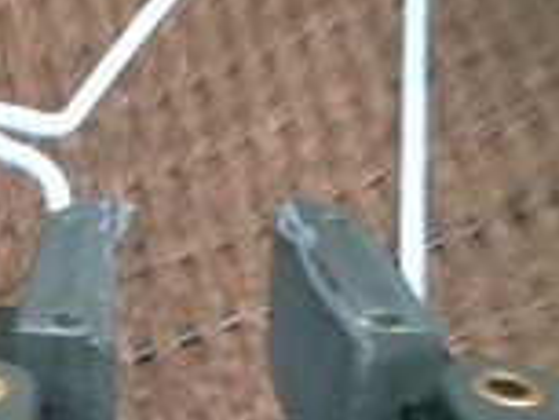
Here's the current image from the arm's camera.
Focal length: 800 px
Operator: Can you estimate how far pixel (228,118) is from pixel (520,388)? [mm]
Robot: 179 mm
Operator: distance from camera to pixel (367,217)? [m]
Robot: 0.234 m, roughly.
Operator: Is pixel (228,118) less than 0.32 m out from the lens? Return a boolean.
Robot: True
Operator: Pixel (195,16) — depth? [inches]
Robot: Close to 10.2 in.
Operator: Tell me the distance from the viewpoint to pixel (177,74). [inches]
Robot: The camera is 9.8 in from pixel (177,74).
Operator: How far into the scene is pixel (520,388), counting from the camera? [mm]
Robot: Close to 74 mm.
